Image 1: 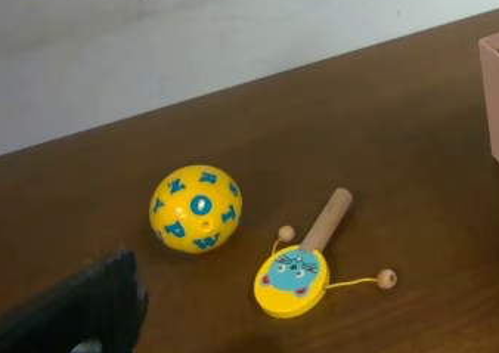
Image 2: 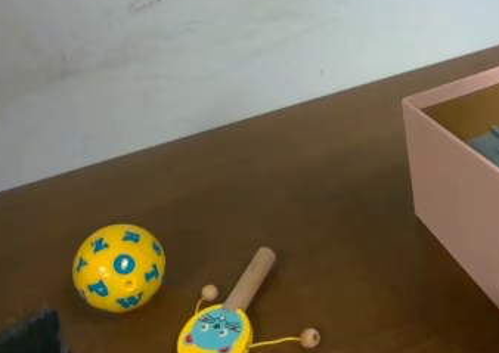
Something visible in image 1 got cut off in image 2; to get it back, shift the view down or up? down
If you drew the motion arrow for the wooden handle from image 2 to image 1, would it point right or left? right
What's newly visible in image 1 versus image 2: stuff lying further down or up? down
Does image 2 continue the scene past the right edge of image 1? yes
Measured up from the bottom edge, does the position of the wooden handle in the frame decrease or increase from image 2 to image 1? increase
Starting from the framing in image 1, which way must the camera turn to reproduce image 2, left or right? right
